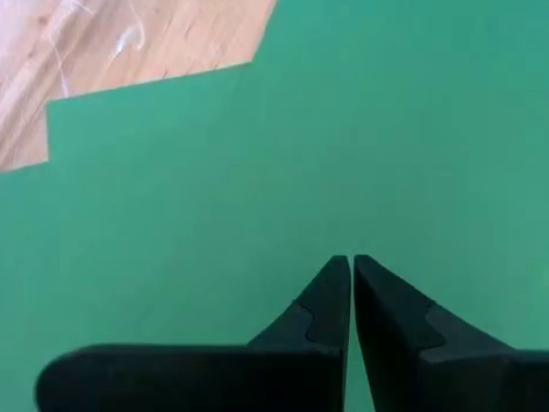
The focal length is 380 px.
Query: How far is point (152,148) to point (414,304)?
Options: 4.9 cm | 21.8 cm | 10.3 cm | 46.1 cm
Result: 10.3 cm
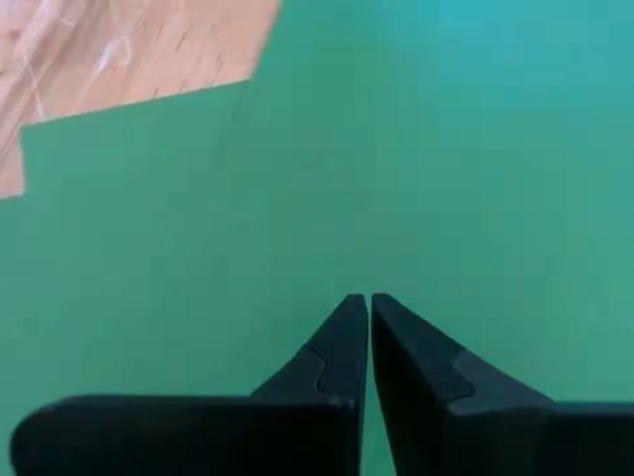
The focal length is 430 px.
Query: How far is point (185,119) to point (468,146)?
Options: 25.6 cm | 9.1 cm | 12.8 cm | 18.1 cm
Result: 9.1 cm
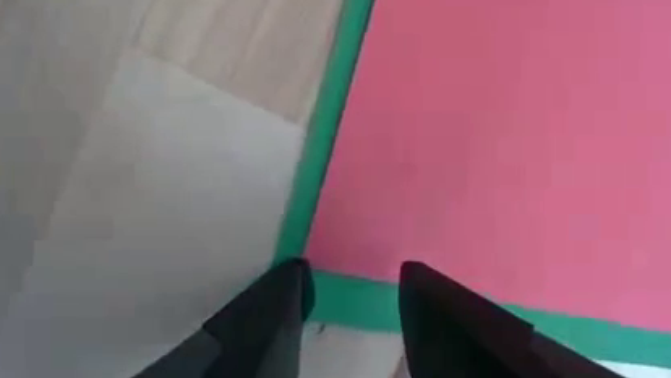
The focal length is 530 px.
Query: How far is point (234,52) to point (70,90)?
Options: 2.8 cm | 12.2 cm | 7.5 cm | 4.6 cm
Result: 2.8 cm
